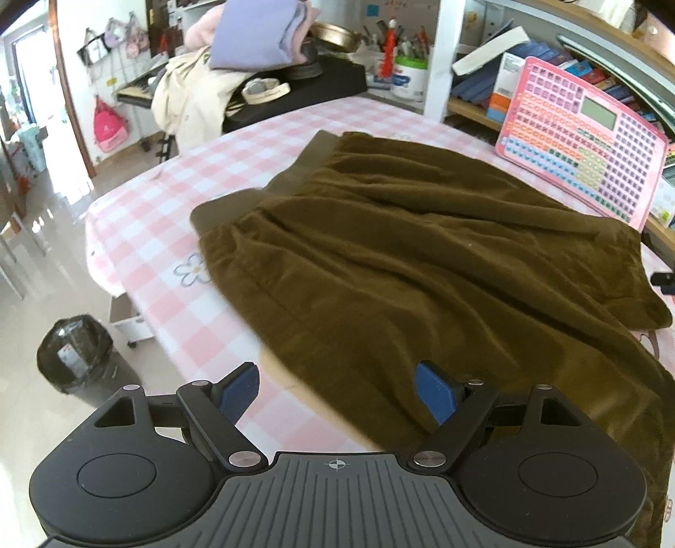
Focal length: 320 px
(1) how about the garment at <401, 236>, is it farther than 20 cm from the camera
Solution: yes
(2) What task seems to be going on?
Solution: Handling or folding a garment
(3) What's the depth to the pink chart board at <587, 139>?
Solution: 36.4 cm
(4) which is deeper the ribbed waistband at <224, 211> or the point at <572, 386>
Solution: the ribbed waistband at <224, 211>
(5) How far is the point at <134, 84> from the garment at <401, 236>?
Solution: 120.3 cm
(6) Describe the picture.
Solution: A two-fingered gripper with blue pads faces a brown garment spread on a pink checked tablecloth, with shelves, clothes and a trash bin around it.
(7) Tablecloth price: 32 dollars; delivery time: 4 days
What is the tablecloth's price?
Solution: 32 dollars
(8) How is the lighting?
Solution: The scene is brightly lit, with a strong glare near the doorway at the left.
